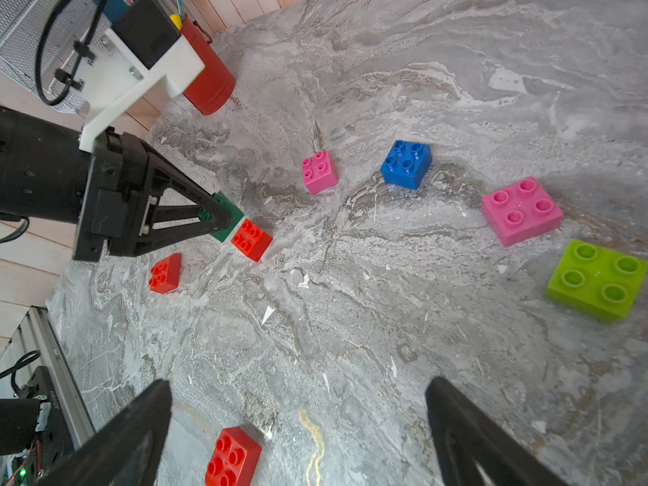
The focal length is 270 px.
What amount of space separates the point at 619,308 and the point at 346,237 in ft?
0.58

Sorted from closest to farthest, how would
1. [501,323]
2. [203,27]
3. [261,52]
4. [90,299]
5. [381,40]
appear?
[501,323]
[381,40]
[90,299]
[261,52]
[203,27]

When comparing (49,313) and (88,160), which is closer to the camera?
(88,160)

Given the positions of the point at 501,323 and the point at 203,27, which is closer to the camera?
the point at 501,323

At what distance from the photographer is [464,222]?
0.23 metres

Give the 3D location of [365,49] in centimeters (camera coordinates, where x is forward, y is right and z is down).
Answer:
(36.5, 5.3, -24.0)

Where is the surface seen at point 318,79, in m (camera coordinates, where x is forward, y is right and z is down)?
(0.386, -0.010, -0.217)

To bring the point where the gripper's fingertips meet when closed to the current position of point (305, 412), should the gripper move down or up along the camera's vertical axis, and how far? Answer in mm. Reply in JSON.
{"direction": "down", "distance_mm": 80}

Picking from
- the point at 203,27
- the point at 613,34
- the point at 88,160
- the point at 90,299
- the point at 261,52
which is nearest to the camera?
the point at 88,160

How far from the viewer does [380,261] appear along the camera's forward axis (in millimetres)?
244

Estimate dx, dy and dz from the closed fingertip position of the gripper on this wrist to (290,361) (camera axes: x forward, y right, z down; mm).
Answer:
(149, -23, 50)

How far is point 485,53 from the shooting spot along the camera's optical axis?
27.8 cm

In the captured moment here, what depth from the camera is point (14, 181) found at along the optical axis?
13.5cm

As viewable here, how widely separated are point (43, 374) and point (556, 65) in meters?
0.73

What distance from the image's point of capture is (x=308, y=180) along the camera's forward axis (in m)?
0.29

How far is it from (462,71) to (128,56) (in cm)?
29.0

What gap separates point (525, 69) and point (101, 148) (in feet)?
1.10

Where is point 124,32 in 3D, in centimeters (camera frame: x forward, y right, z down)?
(14.5, -11.5, -11.3)

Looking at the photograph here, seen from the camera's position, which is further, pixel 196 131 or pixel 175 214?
pixel 196 131

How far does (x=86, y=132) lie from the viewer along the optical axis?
14.7 cm

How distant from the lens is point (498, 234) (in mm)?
205

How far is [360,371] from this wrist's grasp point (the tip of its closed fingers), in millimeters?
134

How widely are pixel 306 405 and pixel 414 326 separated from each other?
10.6 centimetres

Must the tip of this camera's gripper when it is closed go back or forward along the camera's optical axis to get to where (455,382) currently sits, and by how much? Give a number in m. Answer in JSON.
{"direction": "forward", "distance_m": 0.094}

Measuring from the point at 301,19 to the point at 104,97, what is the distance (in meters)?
0.44

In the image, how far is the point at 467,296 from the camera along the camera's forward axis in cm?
20.6

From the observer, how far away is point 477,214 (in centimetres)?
22.4
